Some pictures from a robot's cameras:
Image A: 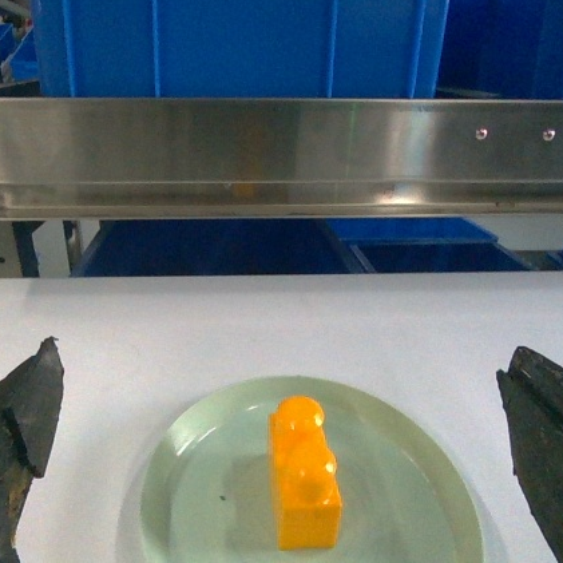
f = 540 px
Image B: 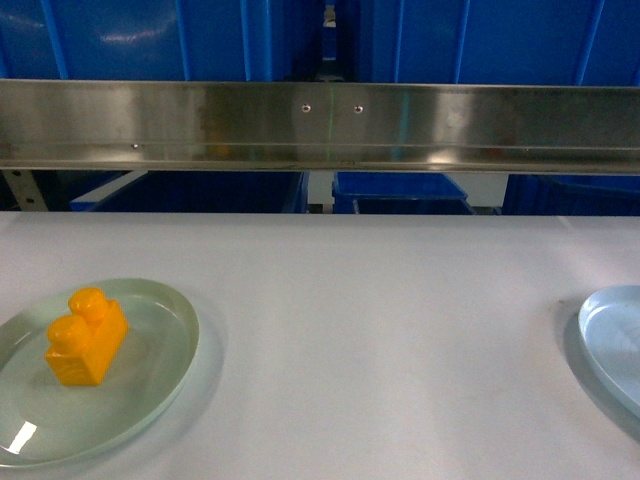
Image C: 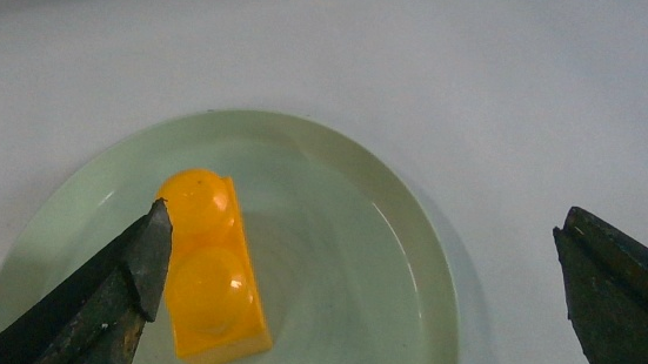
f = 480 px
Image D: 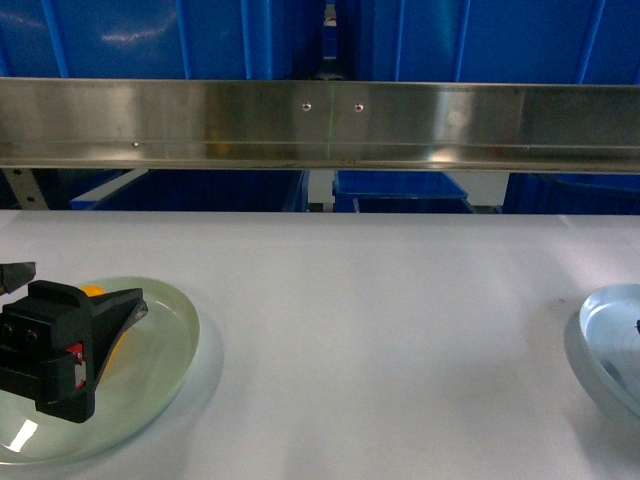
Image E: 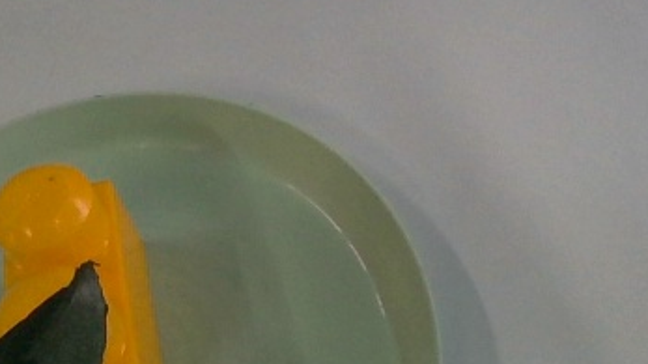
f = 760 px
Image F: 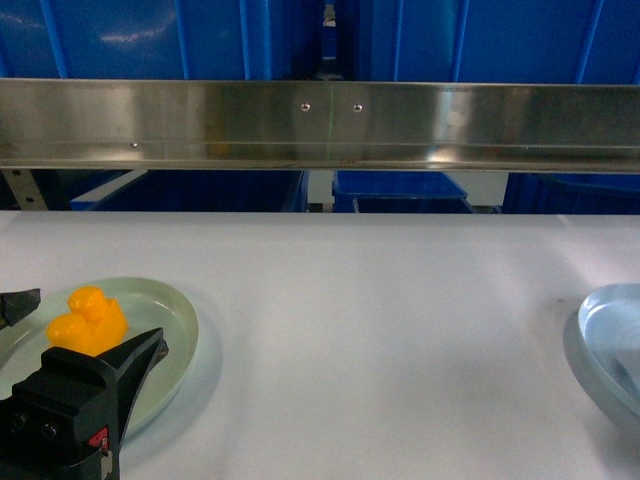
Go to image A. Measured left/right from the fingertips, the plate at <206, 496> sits 2.2 centimetres to the left.
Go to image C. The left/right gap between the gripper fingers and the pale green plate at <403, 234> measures 2.9 centimetres to the right.
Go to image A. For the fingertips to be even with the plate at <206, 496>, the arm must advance 11.9 centimetres.
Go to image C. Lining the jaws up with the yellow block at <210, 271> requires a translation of 4.4 centimetres to the left and 4.9 centimetres down.
